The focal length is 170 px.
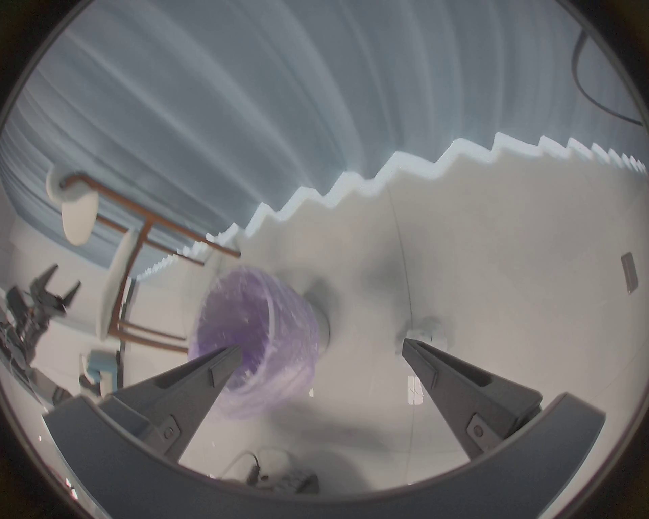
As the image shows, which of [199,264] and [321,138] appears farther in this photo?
[199,264]

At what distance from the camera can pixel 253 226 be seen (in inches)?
29.83

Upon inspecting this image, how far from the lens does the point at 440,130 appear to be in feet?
1.153

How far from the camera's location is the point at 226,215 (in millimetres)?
647

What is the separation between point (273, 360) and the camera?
0.205 metres

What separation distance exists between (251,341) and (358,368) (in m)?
0.248

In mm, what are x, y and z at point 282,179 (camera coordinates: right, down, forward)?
(-157, -305, 614)

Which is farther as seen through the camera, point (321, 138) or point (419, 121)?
point (321, 138)

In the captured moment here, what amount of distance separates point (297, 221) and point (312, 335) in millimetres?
470

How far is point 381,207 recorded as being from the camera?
50.3 cm

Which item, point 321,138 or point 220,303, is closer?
point 220,303

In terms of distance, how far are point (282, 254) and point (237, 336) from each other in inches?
13.07

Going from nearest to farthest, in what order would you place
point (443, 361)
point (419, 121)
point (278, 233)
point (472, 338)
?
point (443, 361)
point (472, 338)
point (419, 121)
point (278, 233)

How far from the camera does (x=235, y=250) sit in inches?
29.94

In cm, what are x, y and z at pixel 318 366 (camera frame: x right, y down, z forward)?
(-1.3, 26.9, 40.4)

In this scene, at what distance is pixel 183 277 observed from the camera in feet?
3.129

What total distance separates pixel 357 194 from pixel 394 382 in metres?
0.543

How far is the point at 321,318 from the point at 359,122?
50.9 centimetres

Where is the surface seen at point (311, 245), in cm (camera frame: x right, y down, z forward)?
(-4.0, -5.0, 56.8)

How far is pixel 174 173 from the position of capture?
1.426 ft

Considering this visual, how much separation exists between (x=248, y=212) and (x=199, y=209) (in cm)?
22.9

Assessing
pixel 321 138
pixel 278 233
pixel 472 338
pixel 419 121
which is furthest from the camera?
pixel 278 233

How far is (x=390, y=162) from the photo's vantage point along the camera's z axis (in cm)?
53.2
